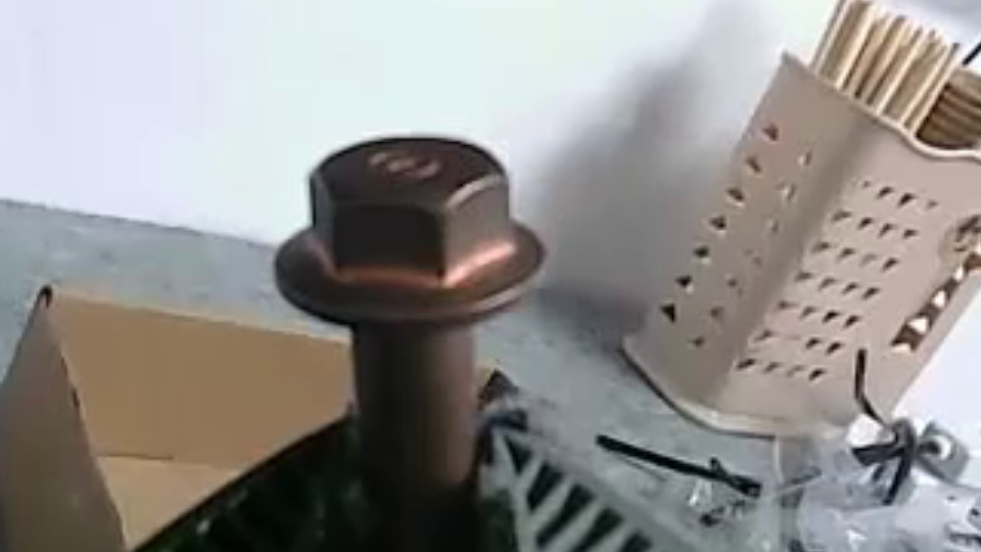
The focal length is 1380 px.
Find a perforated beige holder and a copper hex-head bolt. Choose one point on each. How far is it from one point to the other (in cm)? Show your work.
Perforated beige holder: at (844, 240), depth ≈ 59.5 cm
Copper hex-head bolt: at (415, 253), depth ≈ 10.6 cm
Gap across the image ≈ 16.9 cm
Depth gap = 59.5 - 10.6 = 48.9 cm
Distance = sqrt(gap across the image^2 + depth gap^2) = sqrt(16.9^2 + 48.9^2) = 51.7 cm
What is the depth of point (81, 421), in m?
0.32
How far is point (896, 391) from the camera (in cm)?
67.6
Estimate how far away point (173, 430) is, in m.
0.39
